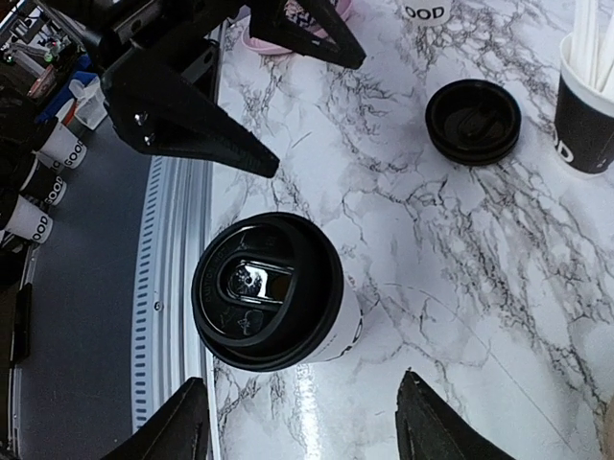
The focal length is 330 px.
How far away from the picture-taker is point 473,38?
0.34 meters

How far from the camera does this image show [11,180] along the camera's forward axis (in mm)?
506

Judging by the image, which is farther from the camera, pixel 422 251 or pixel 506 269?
pixel 422 251

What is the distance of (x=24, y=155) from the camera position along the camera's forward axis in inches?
20.82

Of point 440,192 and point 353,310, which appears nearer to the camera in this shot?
point 353,310

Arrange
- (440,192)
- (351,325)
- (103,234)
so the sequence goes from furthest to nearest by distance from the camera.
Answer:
(103,234)
(440,192)
(351,325)

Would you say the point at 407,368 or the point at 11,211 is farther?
the point at 11,211

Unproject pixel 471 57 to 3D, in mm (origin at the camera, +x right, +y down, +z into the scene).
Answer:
(207, -204, 325)

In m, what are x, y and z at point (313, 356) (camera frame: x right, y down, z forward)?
(0.007, 0.066, 0.162)

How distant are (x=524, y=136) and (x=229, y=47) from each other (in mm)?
519

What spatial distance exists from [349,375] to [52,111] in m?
0.95

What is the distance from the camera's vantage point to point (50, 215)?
59.7 centimetres

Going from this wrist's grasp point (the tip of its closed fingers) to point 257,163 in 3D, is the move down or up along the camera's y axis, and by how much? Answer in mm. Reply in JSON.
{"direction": "up", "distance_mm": 78}

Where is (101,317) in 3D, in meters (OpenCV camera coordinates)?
(-0.272, 0.124, 0.388)

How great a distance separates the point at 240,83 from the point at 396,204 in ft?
1.07

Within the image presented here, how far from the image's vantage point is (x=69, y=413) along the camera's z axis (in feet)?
1.13

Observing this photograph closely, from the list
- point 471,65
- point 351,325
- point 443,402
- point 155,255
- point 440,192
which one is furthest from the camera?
point 155,255

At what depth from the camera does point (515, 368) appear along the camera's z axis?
0.19 m

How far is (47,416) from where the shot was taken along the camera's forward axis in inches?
14.17

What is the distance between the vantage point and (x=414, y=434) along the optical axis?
79 millimetres

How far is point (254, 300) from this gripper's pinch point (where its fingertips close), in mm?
69

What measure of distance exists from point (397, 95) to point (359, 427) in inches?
13.11

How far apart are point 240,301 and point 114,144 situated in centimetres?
57.4

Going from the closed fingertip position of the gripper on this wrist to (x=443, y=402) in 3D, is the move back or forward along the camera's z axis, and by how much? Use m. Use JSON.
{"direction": "back", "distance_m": 0.021}

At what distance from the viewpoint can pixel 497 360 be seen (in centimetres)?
20.1

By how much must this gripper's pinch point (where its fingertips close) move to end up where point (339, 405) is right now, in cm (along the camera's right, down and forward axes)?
(3.0, 8.9, 14.1)

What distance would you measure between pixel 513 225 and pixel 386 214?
114mm
